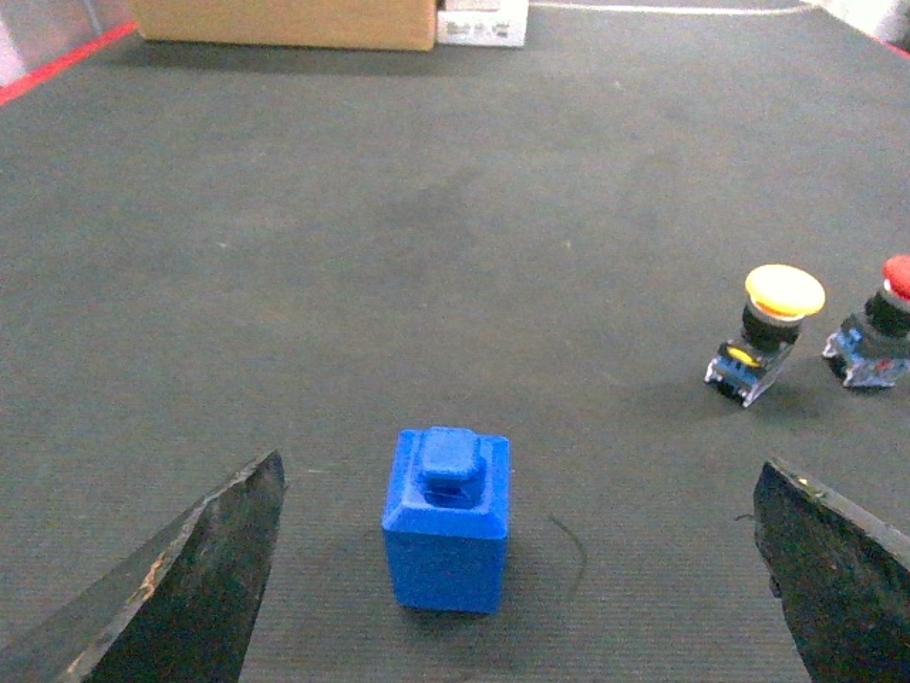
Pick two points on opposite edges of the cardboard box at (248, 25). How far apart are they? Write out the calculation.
Actual size ~ 45.2 cm
Endpoints: (138, 25), (434, 25)
Apparent size = 434 - 138 = 296 px
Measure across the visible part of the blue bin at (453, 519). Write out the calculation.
Actual size ~ 4.5 cm
Endpoints: (384, 514), (506, 523)
Apparent size = sqrt((506 - 384)**2 + (523 - 514)**2) = 122 px
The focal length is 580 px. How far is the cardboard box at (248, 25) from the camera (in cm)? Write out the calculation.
Depth = focal length * actual size / apparent size = 580 * 45.2 / 296 = 88.6 cm
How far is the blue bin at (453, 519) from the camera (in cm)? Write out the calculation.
Depth = focal length * actual size / apparent size = 580 * 4.5 / 122 = 21.4 cm
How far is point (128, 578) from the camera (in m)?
0.069
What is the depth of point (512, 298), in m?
0.424
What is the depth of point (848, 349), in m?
0.351
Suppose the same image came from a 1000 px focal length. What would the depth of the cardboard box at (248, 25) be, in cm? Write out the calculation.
Depth = focal length * actual size / apparent size = 1000 * 45.2 / 296 = 152.7 cm
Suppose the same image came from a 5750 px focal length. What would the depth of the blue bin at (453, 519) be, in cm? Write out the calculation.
Depth = focal length * actual size / apparent size = 5750 * 4.5 / 122 = 212.1 cm
